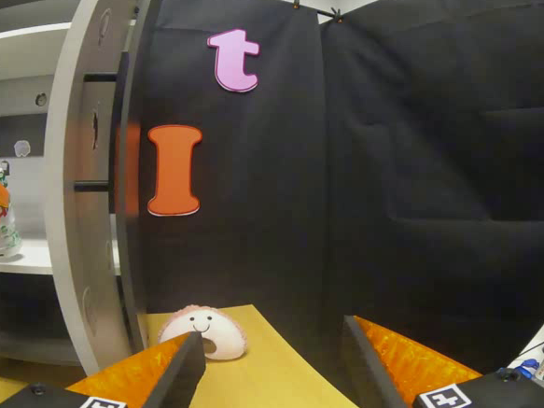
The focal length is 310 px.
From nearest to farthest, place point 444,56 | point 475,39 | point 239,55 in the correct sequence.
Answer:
point 475,39 < point 444,56 < point 239,55

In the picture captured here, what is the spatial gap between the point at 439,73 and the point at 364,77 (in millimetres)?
329

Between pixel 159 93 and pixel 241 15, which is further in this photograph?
pixel 241 15

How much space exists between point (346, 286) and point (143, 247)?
2.509ft

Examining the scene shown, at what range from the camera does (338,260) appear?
1.129 metres

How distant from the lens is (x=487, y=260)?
28.61 inches

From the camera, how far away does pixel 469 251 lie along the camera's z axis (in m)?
0.774

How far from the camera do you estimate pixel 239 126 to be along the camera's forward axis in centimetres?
98.7

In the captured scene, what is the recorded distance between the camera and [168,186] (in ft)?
2.806

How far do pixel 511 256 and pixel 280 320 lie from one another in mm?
885

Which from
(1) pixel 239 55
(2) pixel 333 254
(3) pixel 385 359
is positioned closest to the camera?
(3) pixel 385 359

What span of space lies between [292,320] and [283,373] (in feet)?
1.717

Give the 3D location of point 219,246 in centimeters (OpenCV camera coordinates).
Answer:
(-17.5, 16.0, 97.9)

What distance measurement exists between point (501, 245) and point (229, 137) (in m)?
0.963

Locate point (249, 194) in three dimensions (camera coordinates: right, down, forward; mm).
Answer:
(-76, -36, 1014)

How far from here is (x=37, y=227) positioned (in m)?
0.612

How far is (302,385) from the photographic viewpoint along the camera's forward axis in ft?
1.848

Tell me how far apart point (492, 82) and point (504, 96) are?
64 mm

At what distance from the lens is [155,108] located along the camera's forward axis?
2.767 ft

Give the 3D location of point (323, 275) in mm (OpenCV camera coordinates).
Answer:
(210, 333, 1173)

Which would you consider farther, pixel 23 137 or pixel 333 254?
pixel 333 254

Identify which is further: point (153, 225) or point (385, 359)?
point (153, 225)

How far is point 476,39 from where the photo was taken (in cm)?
65.3
